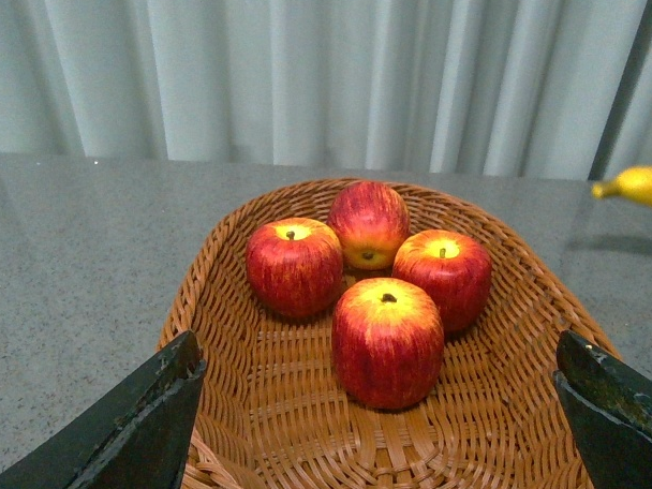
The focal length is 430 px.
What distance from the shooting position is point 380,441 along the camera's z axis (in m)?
0.234

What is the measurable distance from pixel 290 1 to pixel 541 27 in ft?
1.069

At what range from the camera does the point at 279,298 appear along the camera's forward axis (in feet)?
0.966

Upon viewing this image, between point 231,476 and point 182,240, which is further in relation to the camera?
point 182,240

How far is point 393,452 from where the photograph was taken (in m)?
0.229

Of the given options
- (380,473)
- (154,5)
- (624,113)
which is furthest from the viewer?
(624,113)

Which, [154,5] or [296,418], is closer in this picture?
[296,418]

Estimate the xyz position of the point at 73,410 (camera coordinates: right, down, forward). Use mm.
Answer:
(-155, 102, 263)

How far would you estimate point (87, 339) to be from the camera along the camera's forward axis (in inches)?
12.49

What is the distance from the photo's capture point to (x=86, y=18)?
58.2cm

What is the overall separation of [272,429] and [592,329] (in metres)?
0.186

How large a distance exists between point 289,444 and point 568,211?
0.470m

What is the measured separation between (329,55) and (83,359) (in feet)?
1.649

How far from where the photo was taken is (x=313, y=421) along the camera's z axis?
24.4 cm

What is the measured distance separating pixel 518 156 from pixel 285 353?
0.513m

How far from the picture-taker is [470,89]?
0.599m

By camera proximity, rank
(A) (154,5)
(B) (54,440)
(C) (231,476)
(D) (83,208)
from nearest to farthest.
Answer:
(B) (54,440)
(C) (231,476)
(D) (83,208)
(A) (154,5)

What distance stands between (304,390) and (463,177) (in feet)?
1.528

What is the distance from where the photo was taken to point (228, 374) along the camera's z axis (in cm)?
25.6

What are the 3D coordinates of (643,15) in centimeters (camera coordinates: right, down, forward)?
(40.8, -29.3, 54.1)

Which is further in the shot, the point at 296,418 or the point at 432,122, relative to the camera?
the point at 432,122

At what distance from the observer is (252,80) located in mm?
640

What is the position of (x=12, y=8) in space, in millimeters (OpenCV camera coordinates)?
(-433, -326, 597)
